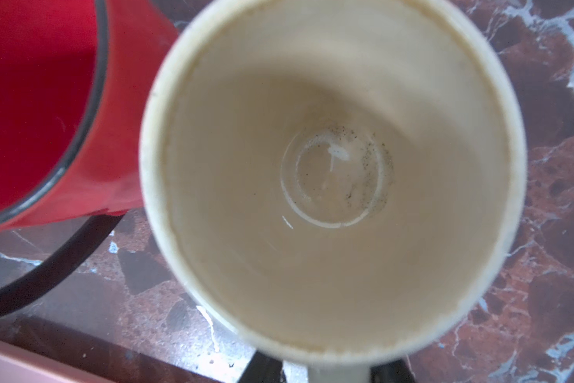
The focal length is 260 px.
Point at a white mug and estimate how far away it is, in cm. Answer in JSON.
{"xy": [333, 150], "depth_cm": 13.6}
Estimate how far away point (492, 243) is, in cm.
5.8
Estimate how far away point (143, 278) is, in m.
0.151
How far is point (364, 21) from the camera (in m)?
0.068
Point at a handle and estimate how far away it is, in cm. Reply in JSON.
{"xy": [14, 296], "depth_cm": 9.7}
